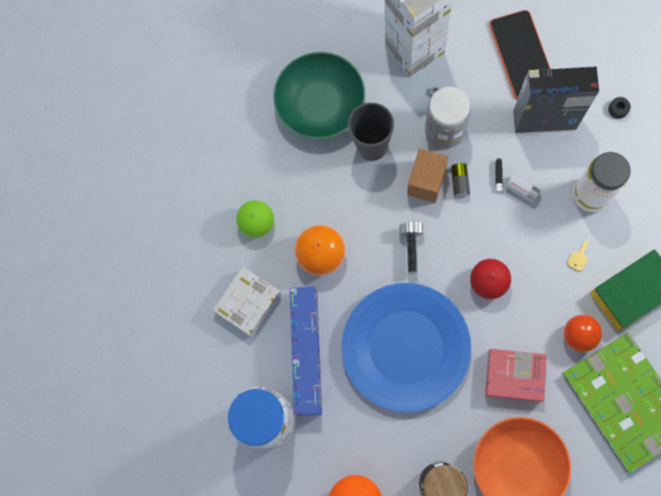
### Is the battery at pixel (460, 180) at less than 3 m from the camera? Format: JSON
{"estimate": true}

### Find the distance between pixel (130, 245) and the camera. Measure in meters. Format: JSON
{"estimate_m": 1.47}

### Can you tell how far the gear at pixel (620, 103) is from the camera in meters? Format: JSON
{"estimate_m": 1.46}

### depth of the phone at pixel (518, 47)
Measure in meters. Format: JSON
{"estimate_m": 1.49}

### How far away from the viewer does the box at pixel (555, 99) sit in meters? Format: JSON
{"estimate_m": 1.33}

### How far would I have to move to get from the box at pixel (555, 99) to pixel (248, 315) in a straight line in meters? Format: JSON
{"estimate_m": 0.57}

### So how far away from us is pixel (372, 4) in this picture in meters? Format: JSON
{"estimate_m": 1.53}

